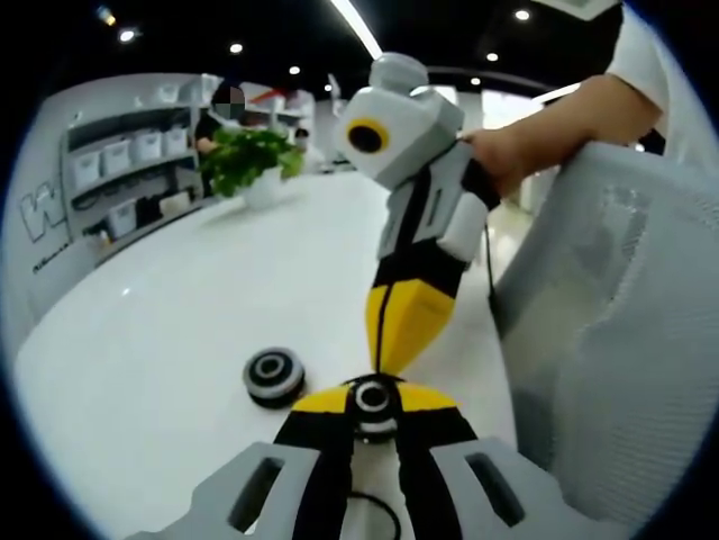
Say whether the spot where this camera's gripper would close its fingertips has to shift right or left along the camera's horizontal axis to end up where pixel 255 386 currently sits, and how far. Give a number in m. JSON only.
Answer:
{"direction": "left", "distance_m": 0.073}

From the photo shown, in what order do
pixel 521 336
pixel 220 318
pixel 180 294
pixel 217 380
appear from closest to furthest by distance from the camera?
1. pixel 217 380
2. pixel 521 336
3. pixel 220 318
4. pixel 180 294

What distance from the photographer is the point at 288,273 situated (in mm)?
294

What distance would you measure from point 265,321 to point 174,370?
106 millimetres

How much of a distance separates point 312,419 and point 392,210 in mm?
139

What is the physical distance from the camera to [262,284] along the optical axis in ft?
0.90

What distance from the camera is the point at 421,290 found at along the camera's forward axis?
0.10 metres

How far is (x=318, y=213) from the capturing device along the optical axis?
1.870 ft

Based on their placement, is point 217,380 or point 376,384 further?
point 217,380

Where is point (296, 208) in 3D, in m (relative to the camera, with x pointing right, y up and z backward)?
(-0.205, 0.194, -0.647)

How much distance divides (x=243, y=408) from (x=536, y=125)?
0.32 metres

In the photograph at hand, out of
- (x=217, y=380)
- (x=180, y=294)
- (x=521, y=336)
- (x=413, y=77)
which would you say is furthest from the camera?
(x=180, y=294)

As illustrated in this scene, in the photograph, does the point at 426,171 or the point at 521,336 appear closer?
the point at 426,171

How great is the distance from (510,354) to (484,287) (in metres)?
0.09

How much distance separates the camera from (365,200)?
25.97 inches

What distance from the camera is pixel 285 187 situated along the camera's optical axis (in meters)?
1.16

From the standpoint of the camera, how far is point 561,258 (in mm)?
152

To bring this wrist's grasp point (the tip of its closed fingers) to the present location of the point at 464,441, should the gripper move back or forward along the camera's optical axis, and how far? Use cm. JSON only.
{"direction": "back", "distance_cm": 5.8}

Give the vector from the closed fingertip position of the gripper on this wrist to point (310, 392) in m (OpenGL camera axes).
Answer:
(-0.041, -0.019, -0.028)

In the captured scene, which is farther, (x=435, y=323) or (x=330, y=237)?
(x=330, y=237)

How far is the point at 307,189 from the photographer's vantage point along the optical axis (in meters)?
1.00

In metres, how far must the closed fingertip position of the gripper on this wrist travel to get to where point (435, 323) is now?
0.05

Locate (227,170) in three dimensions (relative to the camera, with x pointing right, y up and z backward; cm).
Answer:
(-43.1, 32.6, -59.3)

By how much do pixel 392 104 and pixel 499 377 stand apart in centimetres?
18.8

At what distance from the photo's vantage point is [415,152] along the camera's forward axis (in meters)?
0.13

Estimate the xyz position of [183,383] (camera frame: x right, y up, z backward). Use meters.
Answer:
(-0.151, -0.088, -0.138)

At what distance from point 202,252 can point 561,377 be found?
568mm
